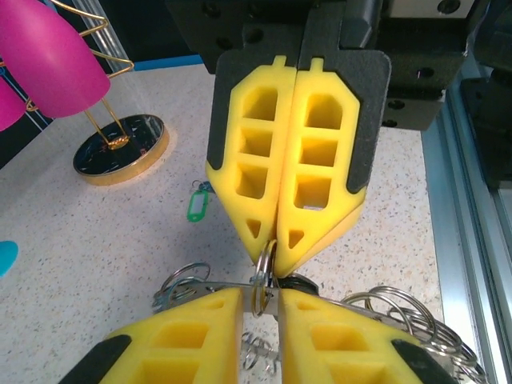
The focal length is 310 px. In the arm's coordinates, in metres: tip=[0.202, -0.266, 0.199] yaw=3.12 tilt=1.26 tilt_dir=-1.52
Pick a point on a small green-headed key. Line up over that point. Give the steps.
Small green-headed key: at (198, 207)
Where the gripper would land: (260, 305)
Gap right in the image ≈ -0.123 m
Gap up in the image ≈ 0.217 m
Image right, in the arm's axes = (cos(yaw), sin(yaw)) = (cos(3.12), sin(3.12)) = (-1.000, 0.022)
Image up, in the arm's axes = (-sin(yaw), cos(yaw)) = (-0.022, -1.000)
Move = gap right × image right + gap up × image up = -0.123 × (-1.000, 0.022) + 0.217 × (-0.022, -1.000) = (0.118, -0.220) m
New position = tip + move = (0.202, -0.266) + (0.118, -0.220) = (0.320, -0.486) m
Distance to move = √(0.118² + (-0.220)²) = 0.250 m
Lined up already (within 0.02 m)? 0.250 ≥ 0.02, so no
